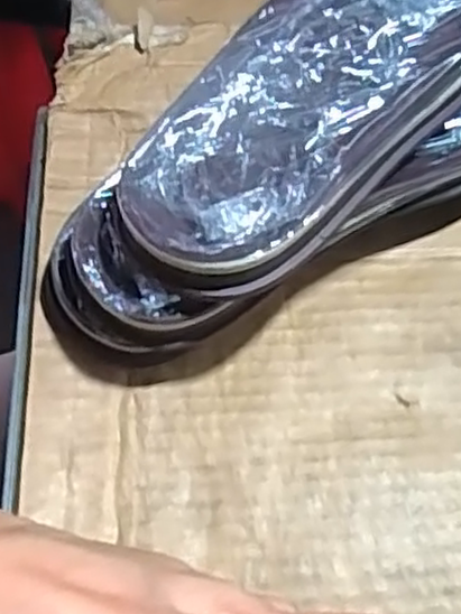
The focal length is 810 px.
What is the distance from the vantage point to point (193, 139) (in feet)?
0.89

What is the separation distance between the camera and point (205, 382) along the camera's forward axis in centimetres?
30.2

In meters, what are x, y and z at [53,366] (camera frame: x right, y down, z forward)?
(-0.063, 0.020, 0.299)

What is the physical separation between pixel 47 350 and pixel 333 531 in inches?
4.64

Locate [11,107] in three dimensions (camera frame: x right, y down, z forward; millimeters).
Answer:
(-260, -241, 956)

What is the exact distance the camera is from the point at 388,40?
0.950 feet

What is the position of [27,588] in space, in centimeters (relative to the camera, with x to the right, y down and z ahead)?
(-4.1, 5.5, 17.5)

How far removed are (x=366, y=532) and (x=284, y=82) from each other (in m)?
0.15

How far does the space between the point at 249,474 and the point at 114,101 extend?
0.17m

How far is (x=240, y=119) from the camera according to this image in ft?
0.90

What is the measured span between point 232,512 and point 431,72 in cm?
16.7

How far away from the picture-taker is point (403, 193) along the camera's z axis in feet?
0.95

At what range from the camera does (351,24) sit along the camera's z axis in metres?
0.30

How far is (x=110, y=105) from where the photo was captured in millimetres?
343

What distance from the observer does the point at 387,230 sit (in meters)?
0.32

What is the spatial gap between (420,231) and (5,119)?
29.98 inches

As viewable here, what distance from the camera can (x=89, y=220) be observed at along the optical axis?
0.28m
